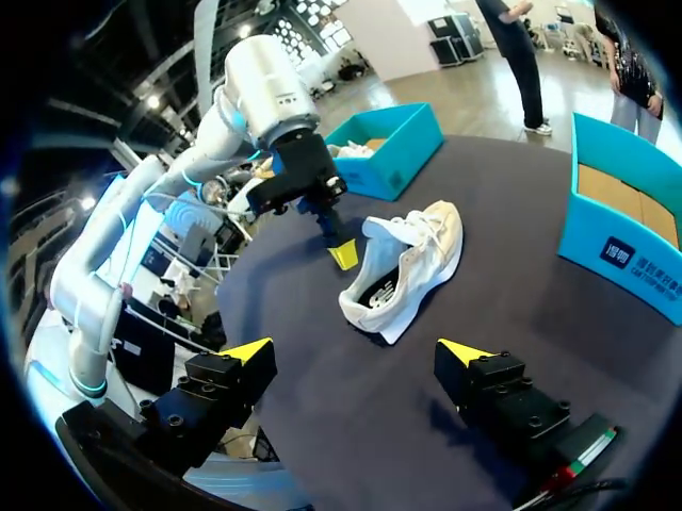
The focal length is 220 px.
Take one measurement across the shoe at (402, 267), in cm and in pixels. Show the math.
Actual size ≈ 21.3 cm
Opposite edges: (380, 335), (421, 211)
Size in the image = √((421 - 380)² + (335 - 211)²) = 131 px
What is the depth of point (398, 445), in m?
0.26
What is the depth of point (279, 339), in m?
0.51
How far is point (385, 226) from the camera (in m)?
0.31
